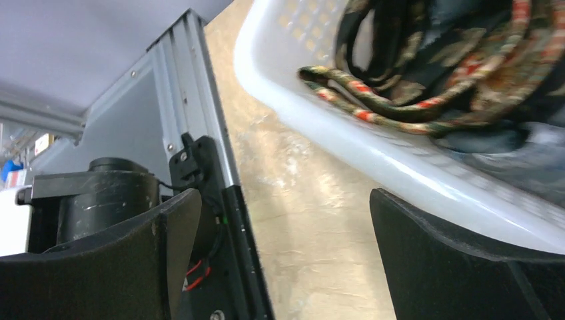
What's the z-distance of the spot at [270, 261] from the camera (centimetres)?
26.7 centimetres from the camera.
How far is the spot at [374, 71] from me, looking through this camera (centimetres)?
Its depth is about 20.9 centimetres.
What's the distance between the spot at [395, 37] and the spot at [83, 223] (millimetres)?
approx 236 millimetres
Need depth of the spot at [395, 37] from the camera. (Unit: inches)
I'd estimate 7.8 inches.
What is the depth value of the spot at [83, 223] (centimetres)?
The spot at [83, 223] sits about 17.5 centimetres away.
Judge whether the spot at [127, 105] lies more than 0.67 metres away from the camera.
no
